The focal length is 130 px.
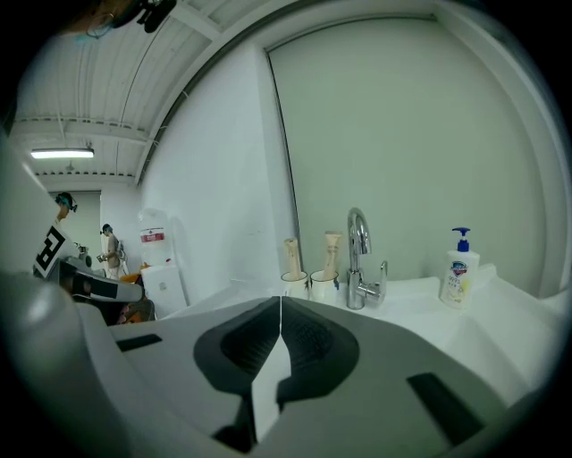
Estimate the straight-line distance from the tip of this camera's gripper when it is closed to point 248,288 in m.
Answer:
0.477

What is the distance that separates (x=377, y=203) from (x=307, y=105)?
59.8cm

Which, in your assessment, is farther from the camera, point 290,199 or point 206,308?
point 290,199

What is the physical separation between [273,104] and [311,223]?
27.20 inches

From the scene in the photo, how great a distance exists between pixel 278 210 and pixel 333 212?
0.223m

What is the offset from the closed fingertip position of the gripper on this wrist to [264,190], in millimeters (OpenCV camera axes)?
(-67, -201, 385)

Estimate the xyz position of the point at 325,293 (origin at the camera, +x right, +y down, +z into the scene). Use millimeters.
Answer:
(103, 161, 314)

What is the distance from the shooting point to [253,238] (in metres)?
0.533

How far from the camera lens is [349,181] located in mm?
488

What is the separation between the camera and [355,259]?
0.305 m

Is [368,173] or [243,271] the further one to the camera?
[243,271]

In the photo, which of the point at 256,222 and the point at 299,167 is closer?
the point at 256,222

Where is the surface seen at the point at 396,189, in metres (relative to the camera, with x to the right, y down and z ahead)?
(0.414, -0.150, 0.407)

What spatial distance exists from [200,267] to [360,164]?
3.375 ft

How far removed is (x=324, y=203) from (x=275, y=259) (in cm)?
30.1

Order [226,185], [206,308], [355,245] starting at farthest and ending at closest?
[226,185] → [206,308] → [355,245]

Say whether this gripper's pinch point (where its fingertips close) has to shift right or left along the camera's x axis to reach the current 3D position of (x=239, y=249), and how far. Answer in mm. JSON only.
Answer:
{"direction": "left", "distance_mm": 195}

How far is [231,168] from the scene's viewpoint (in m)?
0.573

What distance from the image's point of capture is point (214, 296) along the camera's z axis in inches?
18.07

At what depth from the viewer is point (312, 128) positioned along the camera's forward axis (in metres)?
0.543

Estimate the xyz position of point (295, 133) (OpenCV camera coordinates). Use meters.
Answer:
(0.053, -0.474, 0.585)

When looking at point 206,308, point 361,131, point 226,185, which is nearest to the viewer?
point 206,308

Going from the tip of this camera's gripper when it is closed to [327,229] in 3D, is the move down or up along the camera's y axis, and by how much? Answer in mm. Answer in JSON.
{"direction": "up", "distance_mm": 54}

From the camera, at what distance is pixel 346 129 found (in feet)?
1.551

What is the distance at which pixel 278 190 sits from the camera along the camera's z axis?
1.751 ft

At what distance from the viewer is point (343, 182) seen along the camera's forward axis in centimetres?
50.0

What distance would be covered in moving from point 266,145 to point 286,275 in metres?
0.499
